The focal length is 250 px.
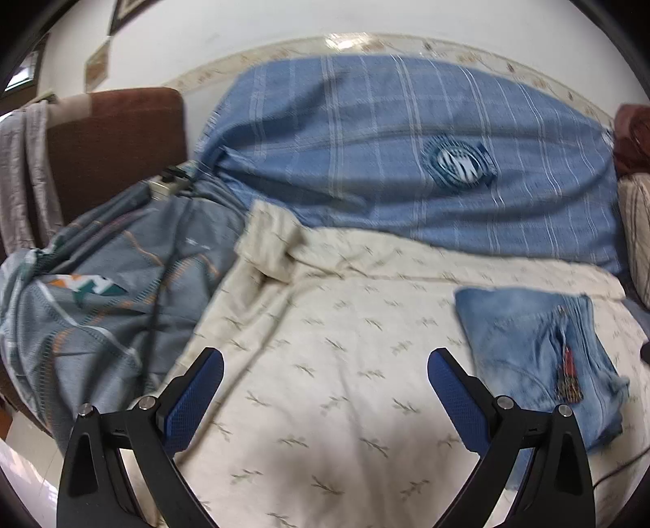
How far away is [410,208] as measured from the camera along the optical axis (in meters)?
0.41

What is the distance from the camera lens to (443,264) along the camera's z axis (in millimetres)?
380

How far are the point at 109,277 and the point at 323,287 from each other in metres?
0.30

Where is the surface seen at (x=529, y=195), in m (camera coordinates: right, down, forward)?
(0.407, -0.166, 0.347)

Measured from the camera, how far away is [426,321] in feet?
0.94

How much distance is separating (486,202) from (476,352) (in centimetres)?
31.2

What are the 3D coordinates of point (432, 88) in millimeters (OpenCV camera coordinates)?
(221, -389, 361)

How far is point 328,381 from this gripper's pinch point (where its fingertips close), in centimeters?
11.2

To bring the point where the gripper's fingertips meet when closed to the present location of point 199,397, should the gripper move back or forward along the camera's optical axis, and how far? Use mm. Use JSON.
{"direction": "back", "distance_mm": 49}

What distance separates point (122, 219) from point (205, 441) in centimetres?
34.3

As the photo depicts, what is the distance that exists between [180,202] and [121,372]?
1.086ft

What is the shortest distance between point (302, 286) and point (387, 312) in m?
0.13

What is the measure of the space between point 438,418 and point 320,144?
19.00 inches

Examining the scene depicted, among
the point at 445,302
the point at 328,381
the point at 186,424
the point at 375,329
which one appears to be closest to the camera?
the point at 186,424

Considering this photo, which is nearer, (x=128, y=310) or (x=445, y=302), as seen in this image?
(x=128, y=310)

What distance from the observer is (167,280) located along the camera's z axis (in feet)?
0.87

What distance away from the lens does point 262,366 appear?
0.818 ft

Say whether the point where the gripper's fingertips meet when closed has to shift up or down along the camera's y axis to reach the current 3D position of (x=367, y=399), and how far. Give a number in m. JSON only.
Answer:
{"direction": "down", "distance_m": 0.074}

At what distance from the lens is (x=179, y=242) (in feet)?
1.07

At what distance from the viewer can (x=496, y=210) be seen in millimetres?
373

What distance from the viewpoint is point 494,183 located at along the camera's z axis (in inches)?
14.63

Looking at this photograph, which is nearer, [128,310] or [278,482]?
[278,482]

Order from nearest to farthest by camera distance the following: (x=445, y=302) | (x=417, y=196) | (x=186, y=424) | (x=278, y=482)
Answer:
1. (x=186, y=424)
2. (x=278, y=482)
3. (x=445, y=302)
4. (x=417, y=196)

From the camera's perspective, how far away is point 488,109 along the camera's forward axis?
342 mm

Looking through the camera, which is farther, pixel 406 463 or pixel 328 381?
pixel 328 381

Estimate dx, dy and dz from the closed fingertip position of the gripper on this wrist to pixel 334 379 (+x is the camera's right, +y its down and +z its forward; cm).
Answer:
(1.0, 6.1, 9.3)

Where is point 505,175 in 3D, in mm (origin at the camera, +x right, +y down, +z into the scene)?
(358, -205, 365)
